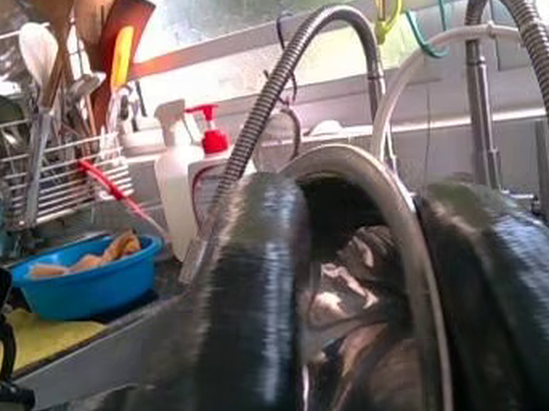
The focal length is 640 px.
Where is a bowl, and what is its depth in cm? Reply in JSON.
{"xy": [105, 289], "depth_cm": 65.9}
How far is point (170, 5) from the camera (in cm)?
89.0
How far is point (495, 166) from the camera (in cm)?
51.1
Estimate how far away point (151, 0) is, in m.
0.906
